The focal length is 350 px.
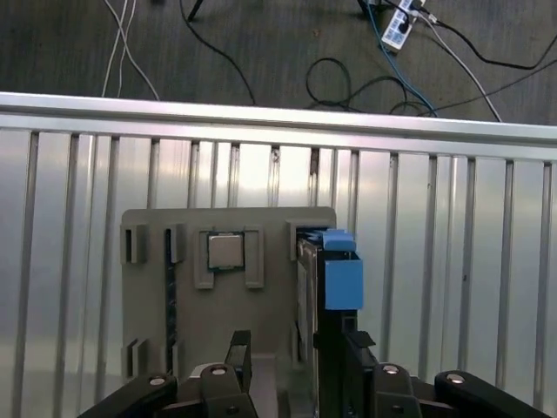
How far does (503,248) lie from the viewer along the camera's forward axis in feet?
1.15

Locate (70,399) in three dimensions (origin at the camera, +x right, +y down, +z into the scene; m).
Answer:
(-0.202, 0.183, 0.335)

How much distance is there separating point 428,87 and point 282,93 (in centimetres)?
51.8

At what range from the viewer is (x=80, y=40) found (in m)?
1.19

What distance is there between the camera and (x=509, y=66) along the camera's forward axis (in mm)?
1227

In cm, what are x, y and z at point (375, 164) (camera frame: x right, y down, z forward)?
(10.0, -4.9, 34.8)

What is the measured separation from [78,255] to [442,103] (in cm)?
125.1

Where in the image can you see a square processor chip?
[224, 252]

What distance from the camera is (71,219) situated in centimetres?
34.2

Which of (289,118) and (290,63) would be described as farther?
(290,63)

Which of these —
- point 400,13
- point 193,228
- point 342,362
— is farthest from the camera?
point 400,13

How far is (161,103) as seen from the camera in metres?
0.34

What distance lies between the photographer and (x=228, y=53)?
1.20m

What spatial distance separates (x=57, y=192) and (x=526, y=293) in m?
0.48

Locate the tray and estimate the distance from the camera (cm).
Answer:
(147, 304), 33.0 cm

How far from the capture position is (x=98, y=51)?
3.912 feet

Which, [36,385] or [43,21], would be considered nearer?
[36,385]

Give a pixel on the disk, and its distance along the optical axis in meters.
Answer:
(329, 279), 0.182 meters

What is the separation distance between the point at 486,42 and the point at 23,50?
1.64 meters

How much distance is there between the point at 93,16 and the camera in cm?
119.4
